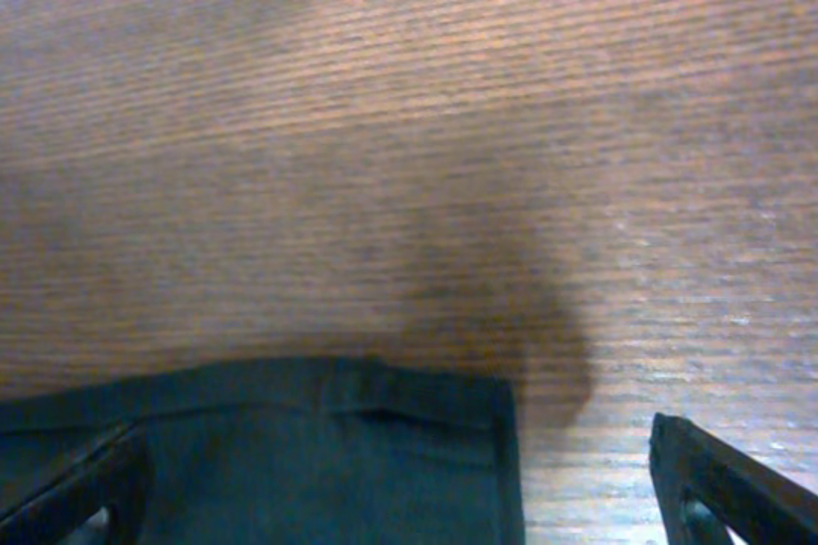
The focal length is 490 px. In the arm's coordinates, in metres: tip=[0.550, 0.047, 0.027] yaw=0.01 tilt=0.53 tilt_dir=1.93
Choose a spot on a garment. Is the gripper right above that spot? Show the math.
Garment: pixel (312, 448)
Going straight down, the gripper lands at: (407, 415)
Error right in the image ≈ -0.026 m
Error up in the image ≈ -0.010 m
Image right, in the arm's axes = (cos(yaw), sin(yaw)) = (cos(0.01), sin(0.01)) = (1.000, 0.010)
Image up, in the arm's axes = (-sin(yaw), cos(yaw)) = (-0.010, 1.000)
Move = error right × image right + error up × image up = -0.026 × (1.000, 0.010) + (-0.010) × (-0.010, 1.000) = (-0.026, -0.010) m
New position = tip + move = (0.550, 0.047) + (-0.026, -0.010) = (0.524, 0.037) m
Length of the move = √((-0.026)² + (-0.010)²) = 0.028 m
Lined up (within 0.02 m)? 0.028 ≥ 0.02, so no
